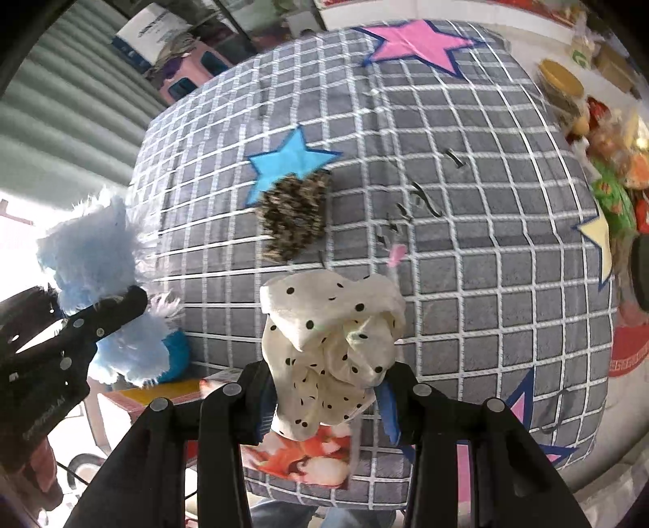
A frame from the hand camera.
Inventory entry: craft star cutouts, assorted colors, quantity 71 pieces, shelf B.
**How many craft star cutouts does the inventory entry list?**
71 pieces

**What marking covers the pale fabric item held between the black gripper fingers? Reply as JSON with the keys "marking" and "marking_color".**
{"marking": "polka dots", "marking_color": "black"}

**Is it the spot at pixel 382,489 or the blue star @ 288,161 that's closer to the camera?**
the spot at pixel 382,489

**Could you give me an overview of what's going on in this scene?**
A black robotic gripper is holding a bunched piece of fabric above a table covered with a grey and white checked cloth. Star shapes in several colors and a fuzzy brown item are on the cloth, and another black gripper at the left is near something fluffy and light blue. Food packages and jars crowd the right side.

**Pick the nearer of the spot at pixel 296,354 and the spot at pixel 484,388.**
the spot at pixel 296,354

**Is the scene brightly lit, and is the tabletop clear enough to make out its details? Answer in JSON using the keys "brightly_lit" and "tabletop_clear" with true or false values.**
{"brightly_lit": true, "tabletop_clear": true}

